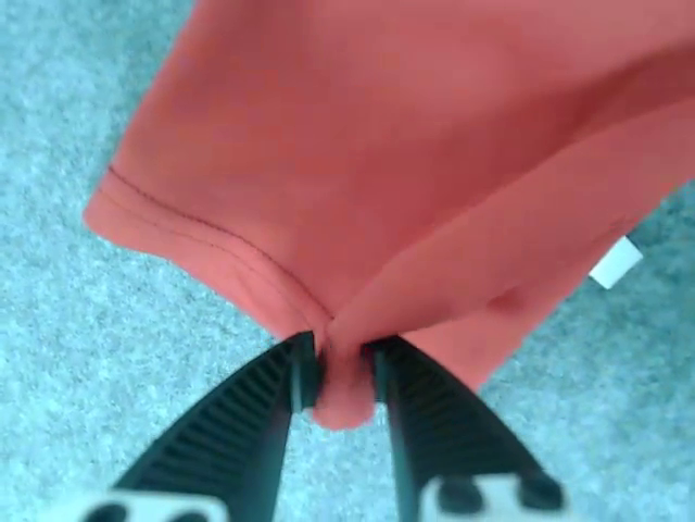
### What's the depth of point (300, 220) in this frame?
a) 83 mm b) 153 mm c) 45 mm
b

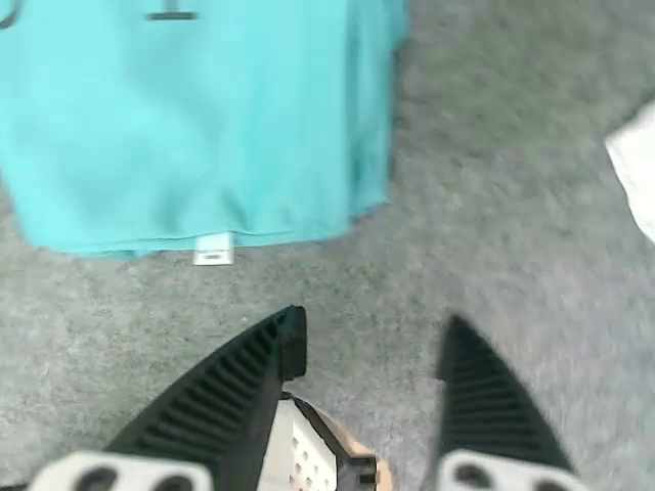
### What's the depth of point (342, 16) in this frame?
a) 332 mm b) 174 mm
b

